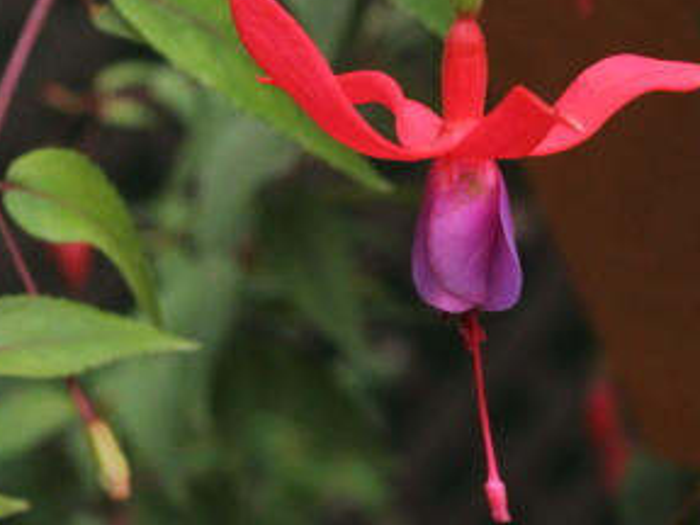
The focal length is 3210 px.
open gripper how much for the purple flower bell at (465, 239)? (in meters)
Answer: ~0.010 m.
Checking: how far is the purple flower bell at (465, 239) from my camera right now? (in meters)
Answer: ~0.310 m.
